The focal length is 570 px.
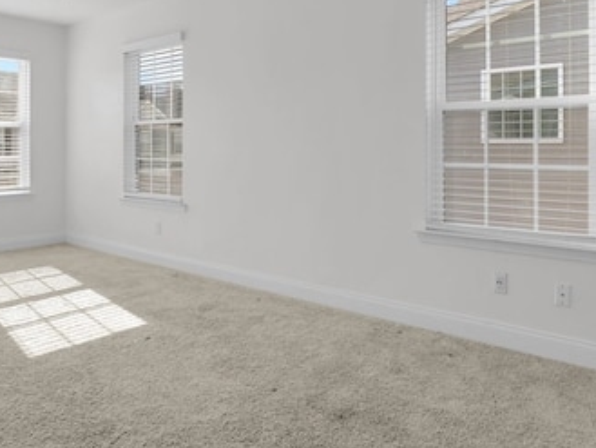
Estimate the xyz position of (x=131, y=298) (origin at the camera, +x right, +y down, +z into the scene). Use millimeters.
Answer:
(-1233, 538, 4146)

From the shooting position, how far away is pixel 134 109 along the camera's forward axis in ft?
18.0

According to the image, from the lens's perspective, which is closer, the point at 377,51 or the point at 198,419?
the point at 198,419

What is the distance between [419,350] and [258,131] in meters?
2.03

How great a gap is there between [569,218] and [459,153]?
688 millimetres

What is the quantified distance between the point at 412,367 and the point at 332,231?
48.8 inches

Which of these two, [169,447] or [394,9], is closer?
[169,447]

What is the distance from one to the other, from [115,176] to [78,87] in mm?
1198

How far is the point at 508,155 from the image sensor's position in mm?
3358

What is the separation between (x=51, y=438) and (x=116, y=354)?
34.4 inches

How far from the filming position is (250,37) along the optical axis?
4.35m

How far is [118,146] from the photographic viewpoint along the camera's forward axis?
18.4 feet

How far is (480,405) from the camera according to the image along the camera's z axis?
8.81 feet

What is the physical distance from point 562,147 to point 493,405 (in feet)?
4.64

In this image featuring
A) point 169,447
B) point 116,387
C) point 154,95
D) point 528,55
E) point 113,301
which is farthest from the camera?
point 154,95

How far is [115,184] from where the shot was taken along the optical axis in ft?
18.6

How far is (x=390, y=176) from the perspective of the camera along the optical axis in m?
3.74

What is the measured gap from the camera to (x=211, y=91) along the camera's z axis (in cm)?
470

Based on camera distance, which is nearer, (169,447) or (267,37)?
(169,447)

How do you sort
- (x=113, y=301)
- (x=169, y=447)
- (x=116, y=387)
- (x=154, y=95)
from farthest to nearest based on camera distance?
(x=154, y=95), (x=113, y=301), (x=116, y=387), (x=169, y=447)

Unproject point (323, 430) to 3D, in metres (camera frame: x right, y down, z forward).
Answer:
(0.09, 0.80, 2.38)

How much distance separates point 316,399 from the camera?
2652 mm

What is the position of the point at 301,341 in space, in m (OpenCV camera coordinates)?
(0.00, 0.66, 3.39)
